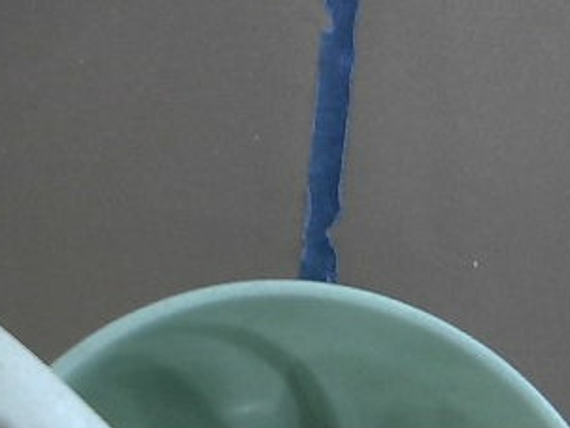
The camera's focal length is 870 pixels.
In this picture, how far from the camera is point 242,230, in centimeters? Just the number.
23.2
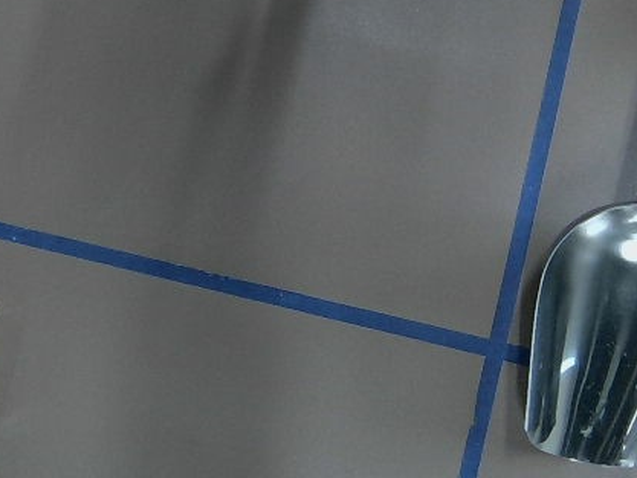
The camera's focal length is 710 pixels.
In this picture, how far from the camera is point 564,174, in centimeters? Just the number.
41.7
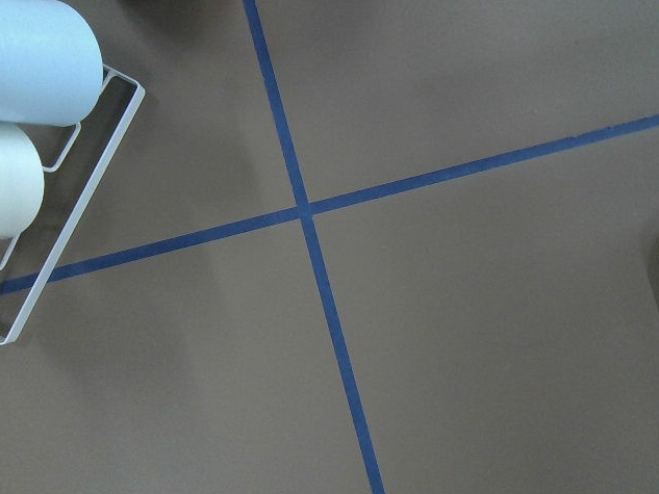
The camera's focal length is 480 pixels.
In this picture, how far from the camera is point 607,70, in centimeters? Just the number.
41.1
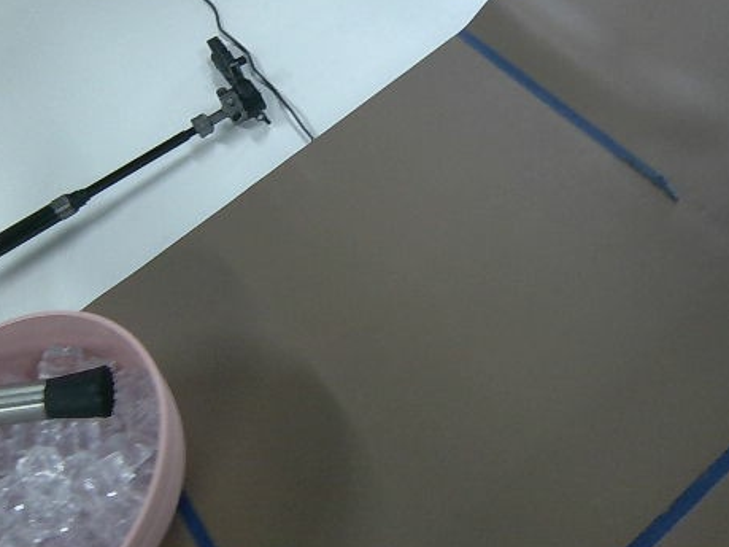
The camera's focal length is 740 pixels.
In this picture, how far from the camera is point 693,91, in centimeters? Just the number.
57.1
